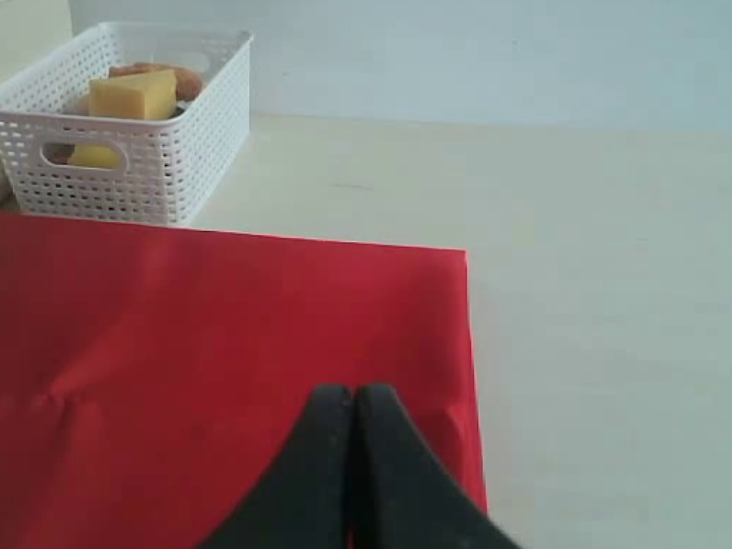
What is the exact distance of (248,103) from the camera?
630 mm

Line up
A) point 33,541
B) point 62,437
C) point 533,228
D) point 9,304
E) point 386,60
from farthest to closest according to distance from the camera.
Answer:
point 386,60 > point 533,228 > point 9,304 > point 62,437 > point 33,541

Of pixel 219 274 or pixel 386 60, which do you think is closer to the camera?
pixel 219 274

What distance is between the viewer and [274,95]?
0.68 meters

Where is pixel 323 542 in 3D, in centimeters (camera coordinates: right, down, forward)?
(-0.4, 2.7, 7.4)

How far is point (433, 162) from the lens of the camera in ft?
1.99

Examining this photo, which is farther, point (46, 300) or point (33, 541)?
point (46, 300)

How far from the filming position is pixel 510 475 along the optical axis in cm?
34.1

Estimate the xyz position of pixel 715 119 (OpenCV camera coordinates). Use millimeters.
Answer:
(317, -141, 650)

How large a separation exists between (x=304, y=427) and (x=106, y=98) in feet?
1.51

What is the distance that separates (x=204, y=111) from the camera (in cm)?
50.1

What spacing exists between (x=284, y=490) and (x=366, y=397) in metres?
0.03

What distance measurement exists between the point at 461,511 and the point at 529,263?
1.375ft

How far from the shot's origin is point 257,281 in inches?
17.25

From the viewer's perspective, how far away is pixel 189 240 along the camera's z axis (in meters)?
0.47

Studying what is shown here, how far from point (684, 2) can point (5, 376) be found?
1.889 ft

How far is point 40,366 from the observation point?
38.1 cm
